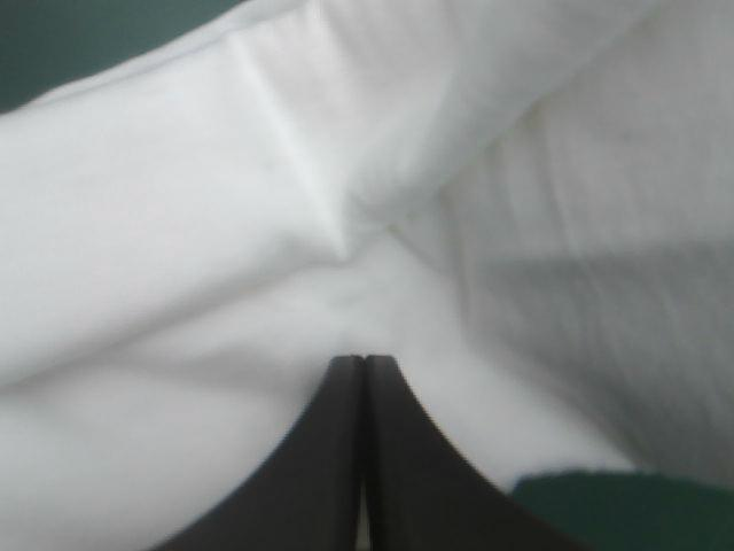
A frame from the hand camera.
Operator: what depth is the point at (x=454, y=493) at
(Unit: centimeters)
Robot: 7 centimeters
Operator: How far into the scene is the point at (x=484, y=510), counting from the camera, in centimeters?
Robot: 7 centimeters
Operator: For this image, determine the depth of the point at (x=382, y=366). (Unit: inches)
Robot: 4 inches
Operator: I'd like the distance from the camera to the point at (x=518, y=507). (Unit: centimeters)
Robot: 7 centimeters
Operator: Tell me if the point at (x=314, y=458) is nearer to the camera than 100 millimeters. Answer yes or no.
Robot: yes
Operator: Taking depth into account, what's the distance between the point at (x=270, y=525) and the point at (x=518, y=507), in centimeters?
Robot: 3 centimeters
